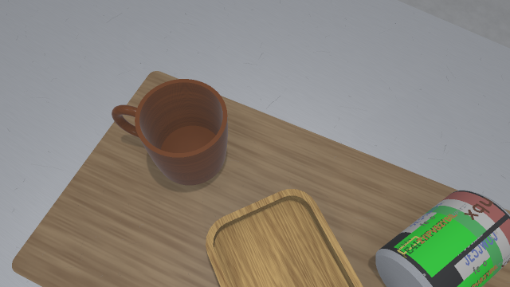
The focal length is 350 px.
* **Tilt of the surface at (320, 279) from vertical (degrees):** 90°
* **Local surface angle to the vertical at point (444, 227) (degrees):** 55°
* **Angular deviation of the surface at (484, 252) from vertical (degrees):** 71°
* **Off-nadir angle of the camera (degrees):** 27°
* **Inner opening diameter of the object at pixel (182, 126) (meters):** 0.077 m
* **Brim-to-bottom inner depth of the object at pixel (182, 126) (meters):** 0.079 m
